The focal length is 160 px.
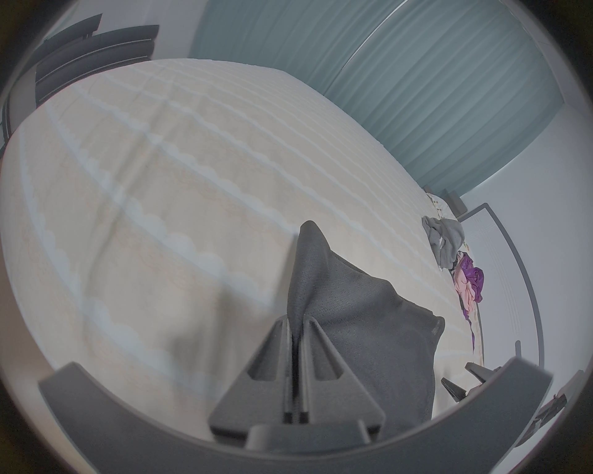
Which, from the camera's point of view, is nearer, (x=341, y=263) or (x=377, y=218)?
(x=341, y=263)

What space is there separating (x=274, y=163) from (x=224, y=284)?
169 millimetres

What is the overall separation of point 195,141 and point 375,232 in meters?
0.299

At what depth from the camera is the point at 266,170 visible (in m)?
0.192

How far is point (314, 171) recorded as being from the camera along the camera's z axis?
251mm

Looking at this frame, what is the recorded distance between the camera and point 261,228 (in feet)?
0.495

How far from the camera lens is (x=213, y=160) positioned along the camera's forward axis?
0.158 metres

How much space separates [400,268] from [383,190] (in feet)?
0.800

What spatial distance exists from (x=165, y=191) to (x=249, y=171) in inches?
3.74

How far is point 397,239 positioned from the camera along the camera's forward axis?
304mm

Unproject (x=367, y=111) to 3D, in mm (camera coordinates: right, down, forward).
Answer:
(610, -1064, 1073)

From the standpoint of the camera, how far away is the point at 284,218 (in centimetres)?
17.2

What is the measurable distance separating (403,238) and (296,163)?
28.9 centimetres

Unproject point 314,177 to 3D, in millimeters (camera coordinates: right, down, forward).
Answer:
(29, -94, 243)

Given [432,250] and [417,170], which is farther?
[417,170]

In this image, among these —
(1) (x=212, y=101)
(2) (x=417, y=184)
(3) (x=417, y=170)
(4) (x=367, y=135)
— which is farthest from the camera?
(3) (x=417, y=170)

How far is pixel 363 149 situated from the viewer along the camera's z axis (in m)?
0.523

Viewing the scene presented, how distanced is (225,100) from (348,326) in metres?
0.405

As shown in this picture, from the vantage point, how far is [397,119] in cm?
103.1

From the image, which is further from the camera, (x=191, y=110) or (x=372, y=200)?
(x=372, y=200)

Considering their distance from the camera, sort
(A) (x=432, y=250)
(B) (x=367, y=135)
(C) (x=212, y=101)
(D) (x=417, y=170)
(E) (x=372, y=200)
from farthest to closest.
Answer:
(D) (x=417, y=170) > (B) (x=367, y=135) > (A) (x=432, y=250) > (E) (x=372, y=200) > (C) (x=212, y=101)

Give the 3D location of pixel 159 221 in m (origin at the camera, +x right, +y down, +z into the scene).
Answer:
(-0.109, -0.012, 0.104)

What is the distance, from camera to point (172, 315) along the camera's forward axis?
0.082 m
